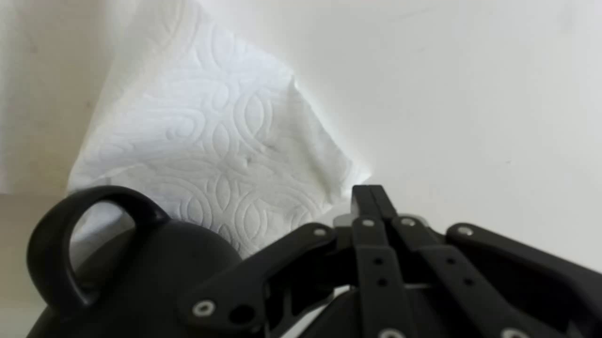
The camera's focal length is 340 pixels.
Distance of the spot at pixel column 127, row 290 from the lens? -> about 155 mm
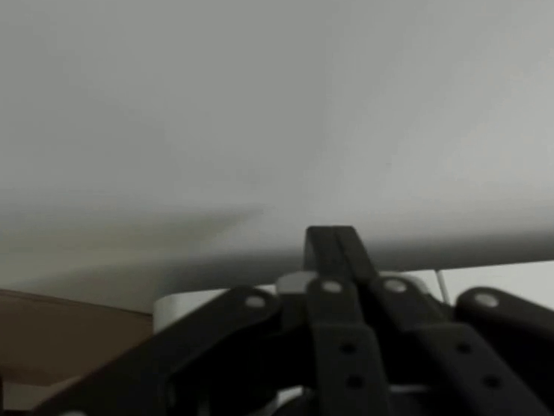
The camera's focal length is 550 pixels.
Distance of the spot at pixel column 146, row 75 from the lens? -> about 118 mm
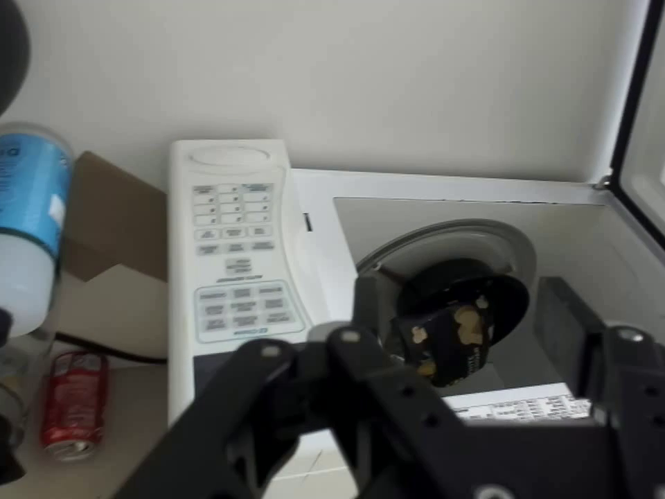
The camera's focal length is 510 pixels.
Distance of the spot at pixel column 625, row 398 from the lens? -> about 90 mm
